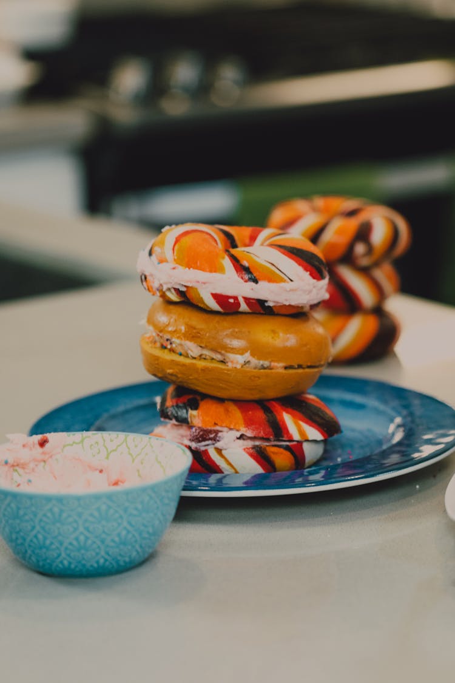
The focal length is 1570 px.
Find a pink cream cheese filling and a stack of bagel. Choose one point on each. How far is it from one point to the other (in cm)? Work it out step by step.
Pink cream cheese filling: at (232, 284), depth ≈ 85.0 cm
Stack of bagel: at (237, 344), depth ≈ 86.4 cm
Difference in the image plane ≈ 3.3 cm
Depth difference = 86.4 - 85.0 = 1.4 cm
Distance = √(difference in the image plane² + depth difference²) = √(3.3² + 1.4²) = 3.6 cm
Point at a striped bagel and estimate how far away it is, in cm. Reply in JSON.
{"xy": [234, 268], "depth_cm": 85.1}
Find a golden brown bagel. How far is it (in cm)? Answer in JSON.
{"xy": [236, 342], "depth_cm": 86.4}
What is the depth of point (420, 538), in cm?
82.5
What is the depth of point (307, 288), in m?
0.857
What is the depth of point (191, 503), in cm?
86.0
